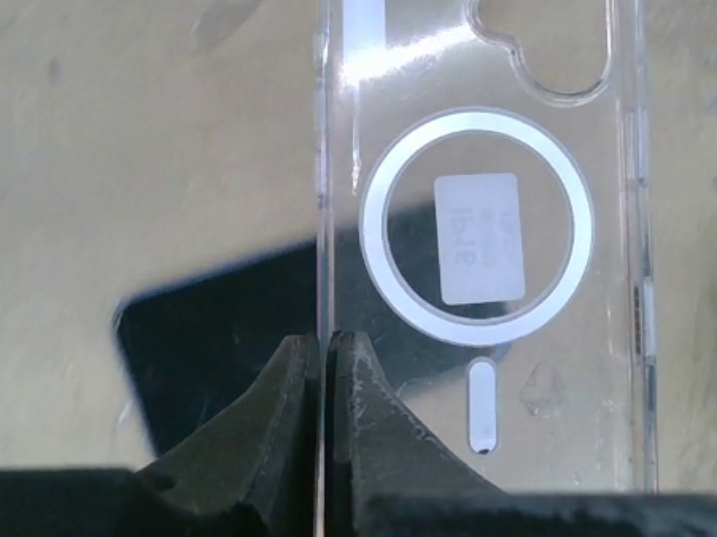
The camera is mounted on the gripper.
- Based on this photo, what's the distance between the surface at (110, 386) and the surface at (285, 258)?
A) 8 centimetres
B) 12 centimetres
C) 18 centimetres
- A
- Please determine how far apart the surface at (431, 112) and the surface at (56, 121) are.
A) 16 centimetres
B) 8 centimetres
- A
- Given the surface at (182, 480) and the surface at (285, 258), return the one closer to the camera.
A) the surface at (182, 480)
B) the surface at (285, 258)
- A
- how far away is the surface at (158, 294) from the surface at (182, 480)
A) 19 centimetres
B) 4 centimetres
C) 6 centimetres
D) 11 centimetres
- A
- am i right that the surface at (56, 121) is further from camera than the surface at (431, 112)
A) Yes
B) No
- A
